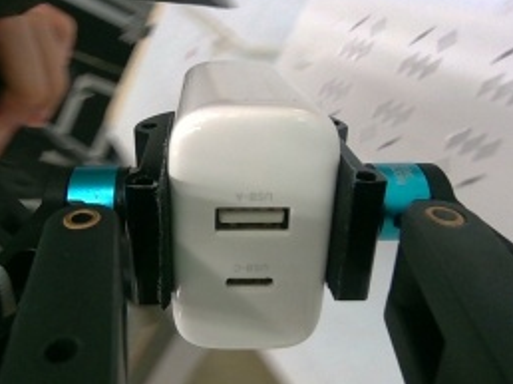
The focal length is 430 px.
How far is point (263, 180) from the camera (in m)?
0.084
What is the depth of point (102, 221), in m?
0.073
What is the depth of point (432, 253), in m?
0.065
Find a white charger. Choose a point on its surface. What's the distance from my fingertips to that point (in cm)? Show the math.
Where the fingertips would meet: pixel (228, 174), depth ≈ 11.2 cm
White charger: pixel (255, 154), depth ≈ 8.3 cm
Forward = object depth − fingertip depth = 8.3 − 11.2 = -2.9 cm
Right of the fingertips ≈ 0.3 cm
Down from the fingertips ≈ -0.5 cm
Distance = √(forward² + right² + down²) = √((-2.9)² + 0.3² + (-0.5)²) = 3.0 cm
